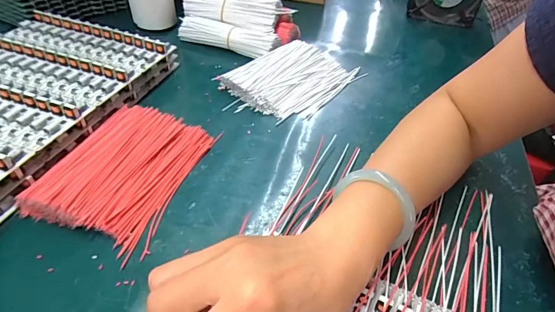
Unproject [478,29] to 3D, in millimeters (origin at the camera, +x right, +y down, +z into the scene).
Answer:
(376, -235, 646)

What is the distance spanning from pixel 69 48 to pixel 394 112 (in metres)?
0.400

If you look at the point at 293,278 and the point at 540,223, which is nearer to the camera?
the point at 293,278

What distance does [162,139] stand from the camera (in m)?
0.373

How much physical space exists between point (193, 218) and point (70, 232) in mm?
96

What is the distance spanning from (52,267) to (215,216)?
0.124 meters

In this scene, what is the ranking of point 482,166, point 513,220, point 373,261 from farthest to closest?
point 482,166 → point 513,220 → point 373,261

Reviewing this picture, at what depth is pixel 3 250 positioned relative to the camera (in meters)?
0.287

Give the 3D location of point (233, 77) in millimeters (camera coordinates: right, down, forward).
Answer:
(-54, -98, 457)

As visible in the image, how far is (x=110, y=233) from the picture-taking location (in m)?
0.297

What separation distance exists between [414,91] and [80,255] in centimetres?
43.0

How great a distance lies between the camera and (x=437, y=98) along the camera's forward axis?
339mm

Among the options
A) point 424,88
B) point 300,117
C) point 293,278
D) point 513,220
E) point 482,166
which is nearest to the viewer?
point 293,278

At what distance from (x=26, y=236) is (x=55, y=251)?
0.029 metres

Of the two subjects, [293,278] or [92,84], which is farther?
[92,84]

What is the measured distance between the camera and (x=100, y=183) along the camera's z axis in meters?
0.318

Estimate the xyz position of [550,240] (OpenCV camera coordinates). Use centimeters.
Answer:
(19.7, 6.1, 24.1)

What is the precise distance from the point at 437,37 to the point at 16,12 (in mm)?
666

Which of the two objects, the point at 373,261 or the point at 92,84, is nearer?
the point at 373,261

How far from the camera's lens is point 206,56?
53.7 centimetres

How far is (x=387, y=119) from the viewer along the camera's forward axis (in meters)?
0.434

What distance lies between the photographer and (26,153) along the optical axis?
31.9 cm

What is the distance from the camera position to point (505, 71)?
28.4 centimetres
